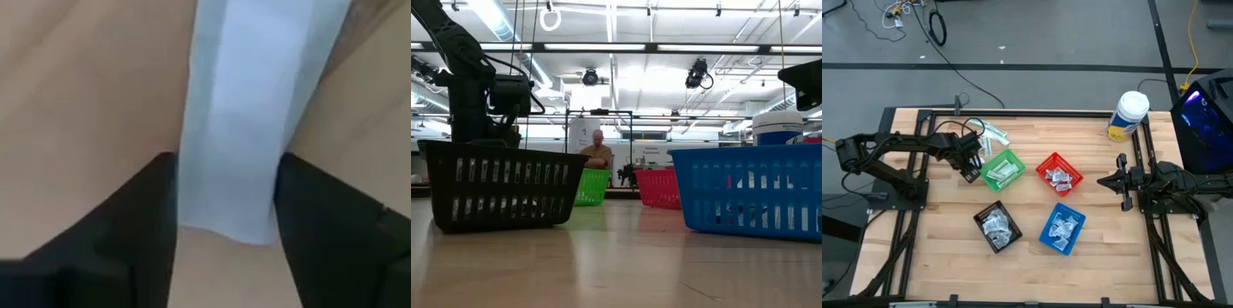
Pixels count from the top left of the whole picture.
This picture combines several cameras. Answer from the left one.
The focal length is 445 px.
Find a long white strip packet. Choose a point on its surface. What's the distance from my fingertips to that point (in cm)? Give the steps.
Where the fingertips would meet: at (229, 175), depth ~ 11.0 cm
Long white strip packet: at (274, 40), depth ~ 10.0 cm
Ahead = object depth - fingertip depth = 10.0 - 11.0 = -1.0 cm
Right of the fingertips ~ 0.9 cm
Down from the fingertips ~ -3.2 cm
Total distance = sqrt(ahead**2 + right**2 + down**2) = sqrt((-1.0)**2 + 0.9**2 + (-3.2)**2) = 3.5 cm
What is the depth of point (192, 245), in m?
0.114
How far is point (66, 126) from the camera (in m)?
0.106
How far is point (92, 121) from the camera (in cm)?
10.6
